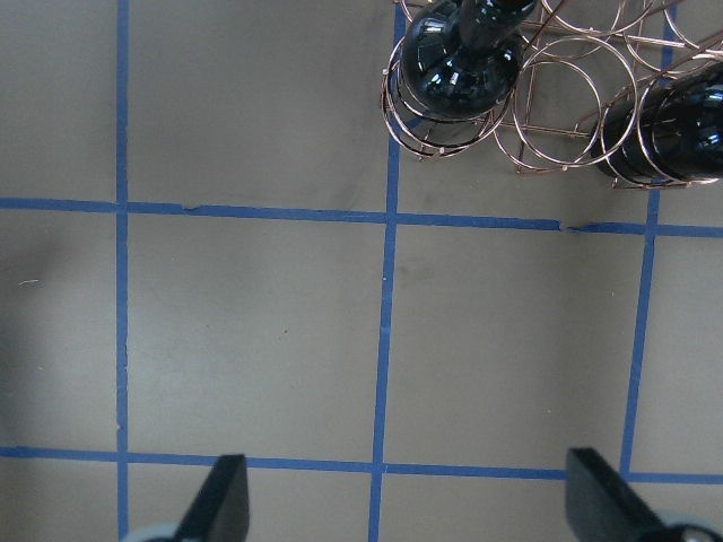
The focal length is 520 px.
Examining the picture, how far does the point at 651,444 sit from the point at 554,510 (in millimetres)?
113

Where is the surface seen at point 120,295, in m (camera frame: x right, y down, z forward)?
(-0.229, 0.026, 0.482)

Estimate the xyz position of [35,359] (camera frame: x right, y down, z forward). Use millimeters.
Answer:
(-313, 87, 489)

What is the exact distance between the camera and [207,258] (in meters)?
0.478

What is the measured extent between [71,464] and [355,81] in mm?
450

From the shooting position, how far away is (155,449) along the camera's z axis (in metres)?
0.499

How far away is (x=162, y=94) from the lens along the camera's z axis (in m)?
0.461

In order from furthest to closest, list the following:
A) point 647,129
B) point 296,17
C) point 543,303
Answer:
point 543,303 → point 296,17 → point 647,129

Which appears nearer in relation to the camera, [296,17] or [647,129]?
[647,129]

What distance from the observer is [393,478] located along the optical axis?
503 millimetres

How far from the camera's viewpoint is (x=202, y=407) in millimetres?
494

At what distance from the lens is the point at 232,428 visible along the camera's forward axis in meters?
0.497

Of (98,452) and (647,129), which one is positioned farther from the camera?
(98,452)

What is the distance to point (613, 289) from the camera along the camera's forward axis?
0.482m

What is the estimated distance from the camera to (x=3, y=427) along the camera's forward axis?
1.629 ft

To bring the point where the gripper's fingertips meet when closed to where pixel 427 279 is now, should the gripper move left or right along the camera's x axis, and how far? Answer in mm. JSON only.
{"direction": "right", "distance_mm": 44}

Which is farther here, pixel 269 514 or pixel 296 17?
pixel 269 514

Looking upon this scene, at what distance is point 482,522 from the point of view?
508 millimetres

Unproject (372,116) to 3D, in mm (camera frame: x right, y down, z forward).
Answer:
(4, -134, 464)

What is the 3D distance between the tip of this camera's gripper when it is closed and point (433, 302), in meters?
0.328

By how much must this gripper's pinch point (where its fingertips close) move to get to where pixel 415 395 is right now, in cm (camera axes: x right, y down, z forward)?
(3.4, 6.1, 33.4)

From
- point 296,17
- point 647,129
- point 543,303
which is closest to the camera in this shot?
point 647,129

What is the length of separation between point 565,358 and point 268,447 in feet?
0.964

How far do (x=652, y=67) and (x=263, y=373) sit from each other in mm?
441

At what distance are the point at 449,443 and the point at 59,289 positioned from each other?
39.2 cm

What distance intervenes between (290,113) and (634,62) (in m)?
0.306

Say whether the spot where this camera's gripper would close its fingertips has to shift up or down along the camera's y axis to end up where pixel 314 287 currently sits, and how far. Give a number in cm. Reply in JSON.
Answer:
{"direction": "up", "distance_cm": 4.2}
